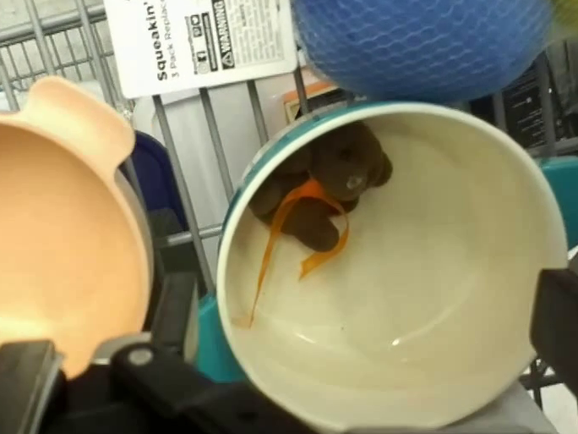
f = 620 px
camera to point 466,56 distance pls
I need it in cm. Depth: 20.6 cm.
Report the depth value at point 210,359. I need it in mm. Somewhere near 234 mm.
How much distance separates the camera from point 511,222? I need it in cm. Maybe 24.5 cm.
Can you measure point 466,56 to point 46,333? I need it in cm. Estimated: 20.7 cm.
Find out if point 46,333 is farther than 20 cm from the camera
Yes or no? Yes
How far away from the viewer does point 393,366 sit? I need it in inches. Looks like 10.8 in.
